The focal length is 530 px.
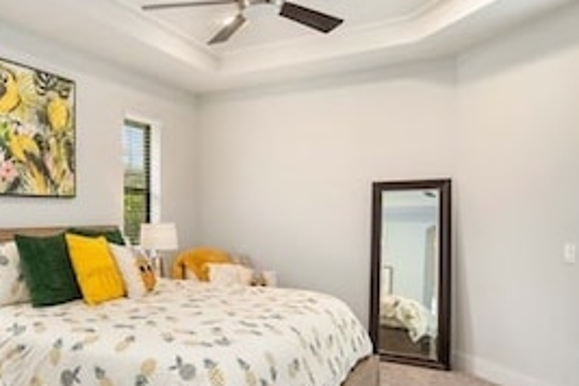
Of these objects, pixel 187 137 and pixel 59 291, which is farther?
pixel 187 137

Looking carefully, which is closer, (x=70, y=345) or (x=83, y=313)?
(x=70, y=345)

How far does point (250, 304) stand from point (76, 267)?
1.08 m

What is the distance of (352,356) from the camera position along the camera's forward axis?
3164 mm

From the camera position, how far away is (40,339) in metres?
2.13

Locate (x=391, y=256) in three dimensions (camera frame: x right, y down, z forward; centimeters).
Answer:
(83, 60, 513)

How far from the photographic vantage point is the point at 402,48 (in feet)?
16.1

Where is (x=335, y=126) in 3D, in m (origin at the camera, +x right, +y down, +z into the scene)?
(0.35, -0.63, 5.50)

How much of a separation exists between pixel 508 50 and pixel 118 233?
3.31 metres

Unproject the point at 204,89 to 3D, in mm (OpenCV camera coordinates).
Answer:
(-980, -1109, 5766)

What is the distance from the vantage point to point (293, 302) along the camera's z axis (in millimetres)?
3168

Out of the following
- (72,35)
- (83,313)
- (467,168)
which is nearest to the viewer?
(83,313)

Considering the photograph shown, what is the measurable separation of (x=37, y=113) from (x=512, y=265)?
3.75 meters

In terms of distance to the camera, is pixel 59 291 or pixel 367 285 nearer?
pixel 59 291

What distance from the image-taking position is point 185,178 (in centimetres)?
570

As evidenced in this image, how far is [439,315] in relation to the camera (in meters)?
4.88

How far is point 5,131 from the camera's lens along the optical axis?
133 inches

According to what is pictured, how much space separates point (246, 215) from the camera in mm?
5771

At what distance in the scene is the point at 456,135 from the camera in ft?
16.7

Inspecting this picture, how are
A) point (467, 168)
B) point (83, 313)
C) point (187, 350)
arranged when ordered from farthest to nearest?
point (467, 168)
point (83, 313)
point (187, 350)

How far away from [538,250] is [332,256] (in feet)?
5.73

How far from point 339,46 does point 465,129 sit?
1266mm

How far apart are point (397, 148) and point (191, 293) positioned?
2645 millimetres
